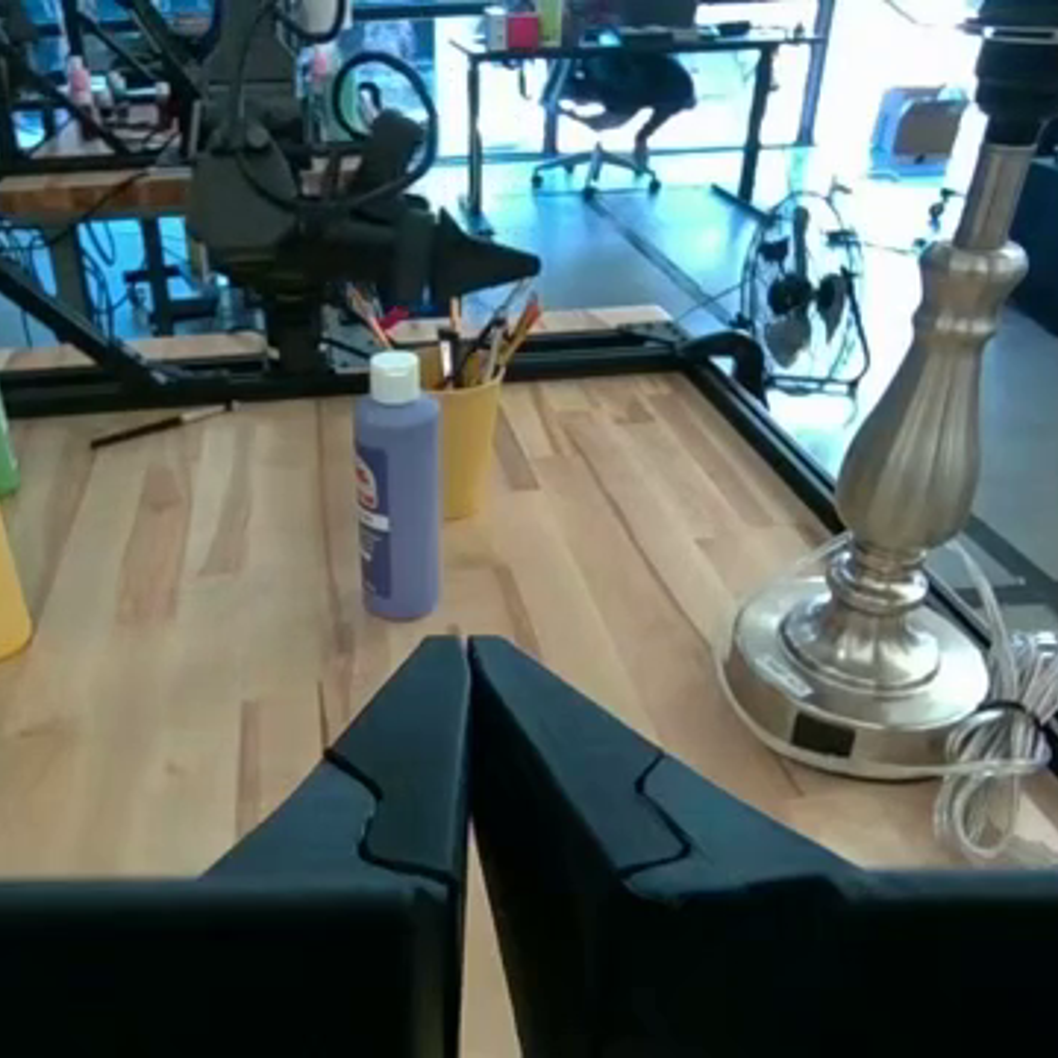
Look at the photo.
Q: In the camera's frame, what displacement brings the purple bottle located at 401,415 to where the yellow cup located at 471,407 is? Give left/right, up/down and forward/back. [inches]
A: right by 1.9 inches, up by 0.8 inches, forward by 4.5 inches
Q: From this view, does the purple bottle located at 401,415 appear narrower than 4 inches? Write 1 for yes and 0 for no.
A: 1
